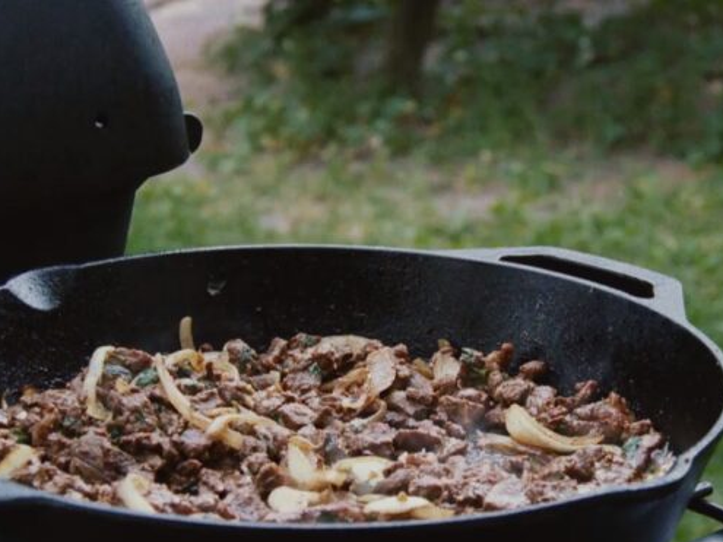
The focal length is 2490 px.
Q1. If I'm looking through this camera, how far away is the black skillet handle seen at column 598, row 273?
A1. 42.2 in

Q2. Identify whichever of the sliced onion seen at column 542, row 433 and the skillet rim lies farther from the camera.
A2. the sliced onion

